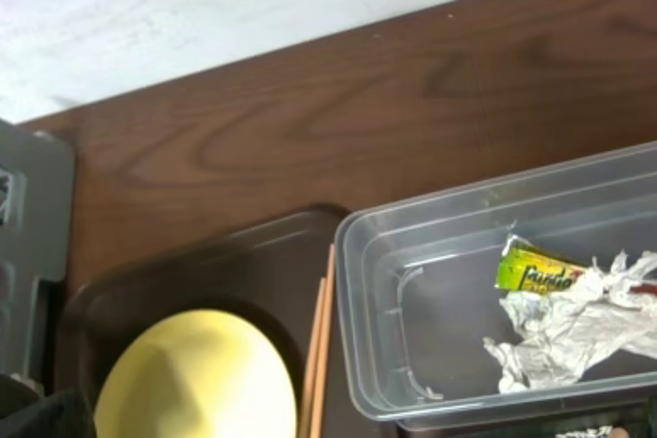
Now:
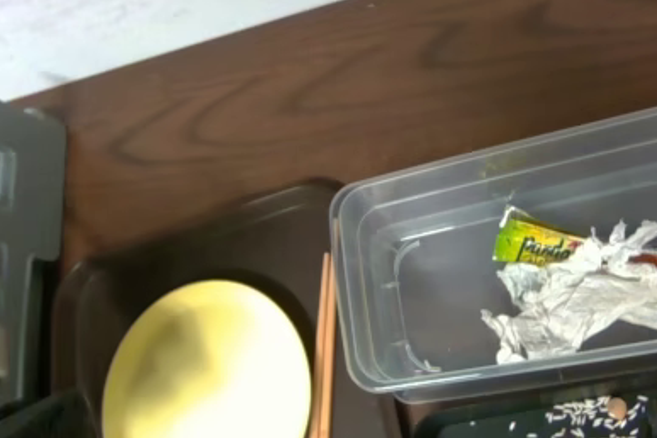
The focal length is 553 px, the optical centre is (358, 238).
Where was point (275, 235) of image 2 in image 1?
[280, 259]
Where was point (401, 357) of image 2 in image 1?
[404, 384]
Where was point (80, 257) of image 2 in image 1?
[85, 279]
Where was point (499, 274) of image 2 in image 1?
[502, 302]
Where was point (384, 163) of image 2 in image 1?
[388, 190]
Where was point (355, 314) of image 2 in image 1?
[358, 341]
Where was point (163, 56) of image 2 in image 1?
[172, 82]
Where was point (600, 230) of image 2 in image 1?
[601, 260]
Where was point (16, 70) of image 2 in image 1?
[27, 94]
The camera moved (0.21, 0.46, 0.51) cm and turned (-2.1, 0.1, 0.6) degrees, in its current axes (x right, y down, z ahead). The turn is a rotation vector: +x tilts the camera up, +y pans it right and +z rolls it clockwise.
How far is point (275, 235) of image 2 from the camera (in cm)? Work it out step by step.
Match in image 1: (280, 259)
Lens distortion: small
Without the rotation = (280, 259) rotated by (2.1, -0.1, -0.6) degrees = (279, 240)
Parallax in y = 240 - 235 = 5 px, too small to triangulate
Depth by eye ~ 47.6 cm
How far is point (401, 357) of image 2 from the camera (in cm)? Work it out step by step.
Match in image 1: (404, 384)
Lens distortion: small
Without the rotation = (404, 384) rotated by (2.1, -0.1, -0.6) degrees = (404, 362)
Parallax in y = 362 - 357 = 5 px, too small to triangulate
Depth by eye ~ 40.3 cm
